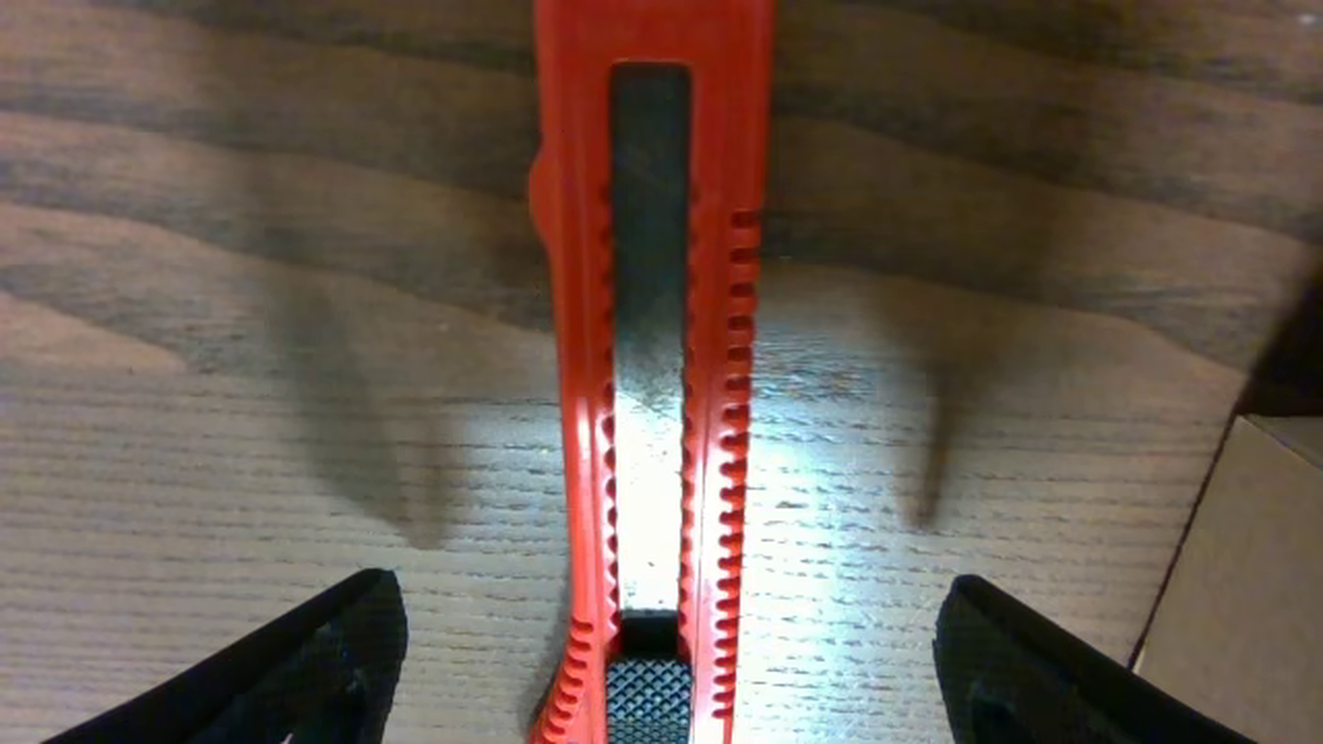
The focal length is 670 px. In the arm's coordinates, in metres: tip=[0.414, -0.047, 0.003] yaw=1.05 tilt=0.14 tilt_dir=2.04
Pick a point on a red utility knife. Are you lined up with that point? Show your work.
Red utility knife: pixel (668, 54)
Where the gripper would land: (657, 592)
Offset right in the image ~ 0.000 m
Offset up in the image ~ 0.072 m
Image right, in the arm's axes = (cos(yaw), sin(yaw)) = (cos(1.05), sin(1.05)) = (0.498, 0.867)
Image up, in the arm's axes = (-sin(yaw), cos(yaw)) = (-0.867, 0.498)
Move = offset right * image right + offset up * image up = 0.000 * (0.498, 0.867) + 0.072 * (-0.867, 0.498) = (-0.062, 0.036) m
Target = tip + move = (0.414, -0.047) + (-0.062, 0.036) = (0.352, -0.011) m
Length of the move = sqrt((-0.062)**2 + 0.036**2) = 0.072 m
Lined up (within 0.02 m)? 0.072 >= 0.02, so no
